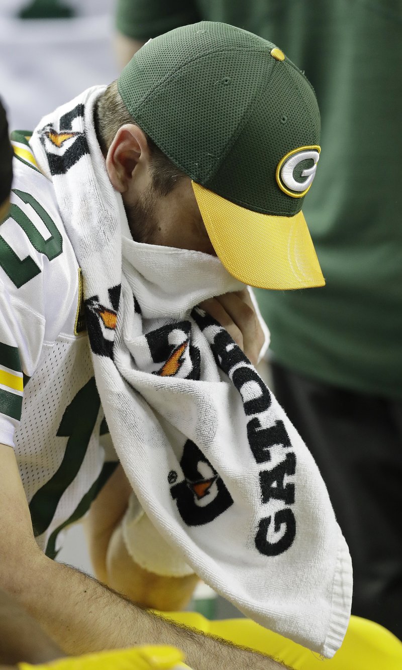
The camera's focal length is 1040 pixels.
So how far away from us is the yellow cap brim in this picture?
Approximately 97.7 centimeters
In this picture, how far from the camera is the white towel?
Approximately 96.7 centimeters
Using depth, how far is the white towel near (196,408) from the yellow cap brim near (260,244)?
Approximately 16.5 centimeters
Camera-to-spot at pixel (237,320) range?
Approximately 107.7 centimeters
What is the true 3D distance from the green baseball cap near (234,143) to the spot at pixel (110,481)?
Approximately 44.5 centimeters
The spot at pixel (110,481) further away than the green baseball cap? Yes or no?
Yes
